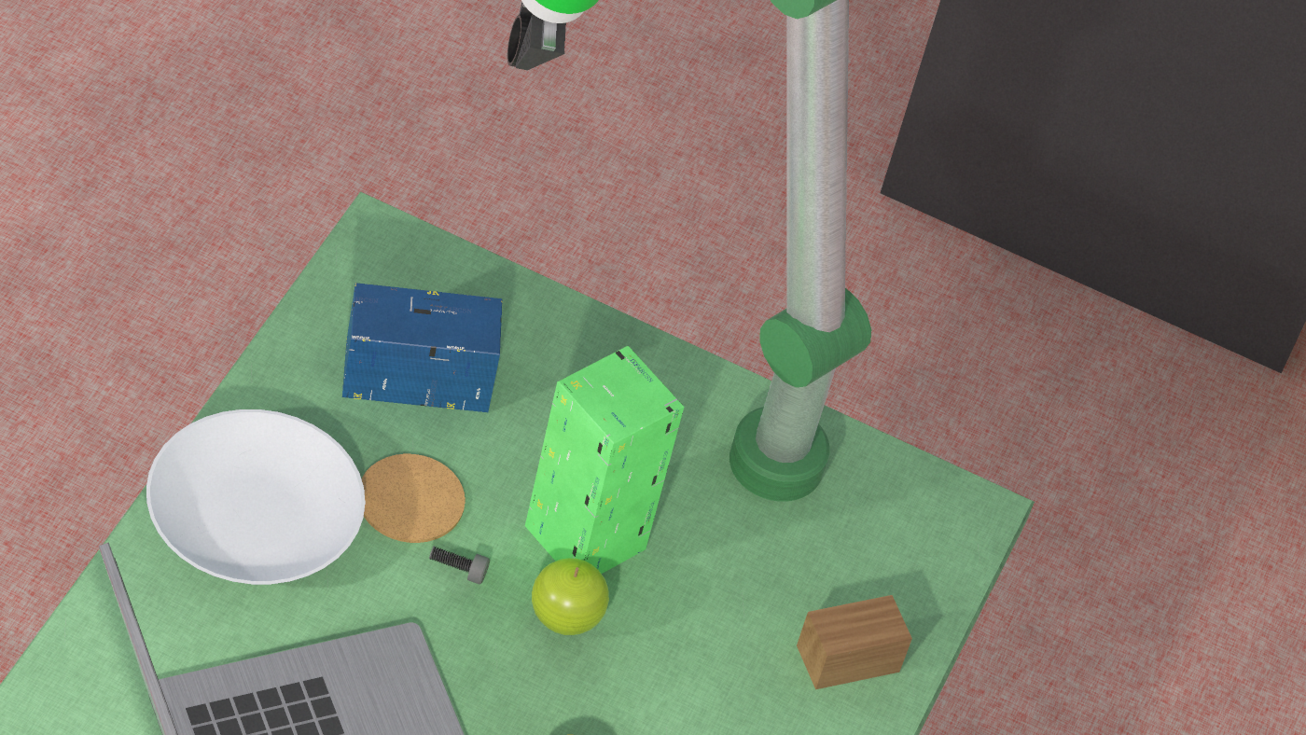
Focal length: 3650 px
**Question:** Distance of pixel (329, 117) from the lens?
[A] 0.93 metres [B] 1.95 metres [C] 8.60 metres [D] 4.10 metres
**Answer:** [D] 4.10 metres

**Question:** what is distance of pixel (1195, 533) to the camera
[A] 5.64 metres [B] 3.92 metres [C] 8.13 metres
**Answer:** [B] 3.92 metres

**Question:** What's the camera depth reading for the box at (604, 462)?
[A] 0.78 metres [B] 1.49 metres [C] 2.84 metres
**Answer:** [C] 2.84 metres

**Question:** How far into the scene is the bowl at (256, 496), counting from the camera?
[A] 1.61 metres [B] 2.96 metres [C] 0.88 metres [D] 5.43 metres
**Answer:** [B] 2.96 metres

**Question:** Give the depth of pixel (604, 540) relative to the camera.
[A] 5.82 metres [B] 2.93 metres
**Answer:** [B] 2.93 metres

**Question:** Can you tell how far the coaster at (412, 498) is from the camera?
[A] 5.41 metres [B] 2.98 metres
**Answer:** [B] 2.98 metres

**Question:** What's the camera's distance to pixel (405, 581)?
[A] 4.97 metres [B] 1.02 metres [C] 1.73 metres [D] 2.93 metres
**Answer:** [D] 2.93 metres

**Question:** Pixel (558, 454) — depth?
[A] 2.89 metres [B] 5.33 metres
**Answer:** [A] 2.89 metres

